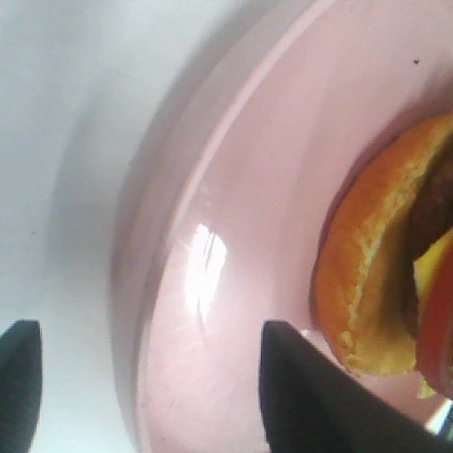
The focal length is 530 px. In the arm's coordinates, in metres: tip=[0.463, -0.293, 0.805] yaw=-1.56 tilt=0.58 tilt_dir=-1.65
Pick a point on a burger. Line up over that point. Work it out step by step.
Burger: pixel (405, 295)
Going straight down, the gripper lands at: (72, 280)
Offset right in the image ~ 0.110 m
Offset up in the image ~ -0.022 m
Image right, in the arm's axes = (cos(yaw), sin(yaw)) = (cos(-1.56), sin(-1.56)) = (0.011, -1.000)
Image up, in the arm's axes = (-sin(yaw), cos(yaw)) = (1.000, 0.011)
Move = offset right * image right + offset up * image up = 0.110 * (0.011, -1.000) + (-0.022) * (1.000, 0.011) = (-0.021, -0.110) m
Target = tip + move = (0.463, -0.293) + (-0.021, -0.110) = (0.442, -0.403) m
Distance to move = sqrt((-0.021)**2 + (-0.110)**2) = 0.112 m
Lined up already (within 0.02 m)? 0.112 >= 0.02, so no
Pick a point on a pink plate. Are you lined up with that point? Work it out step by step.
Pink plate: pixel (350, 61)
Going straight down, the gripper lands at: (72, 280)
Offset right in the image ~ 0.105 m
Offset up in the image ~ 0.053 m
Image right, in the arm's axes = (cos(yaw), sin(yaw)) = (cos(-1.56), sin(-1.56)) = (0.011, -1.000)
Image up, in the arm's axes = (-sin(yaw), cos(yaw)) = (1.000, 0.011)
Move = offset right * image right + offset up * image up = 0.105 * (0.011, -1.000) + 0.053 * (1.000, 0.011) = (0.054, -0.104) m
Target = tip + move = (0.463, -0.293) + (0.054, -0.104) = (0.517, -0.397) m
Distance to move = sqrt(0.054**2 + (-0.104)**2) = 0.117 m
Lined up (within 0.02 m)? 0.117 >= 0.02, so no
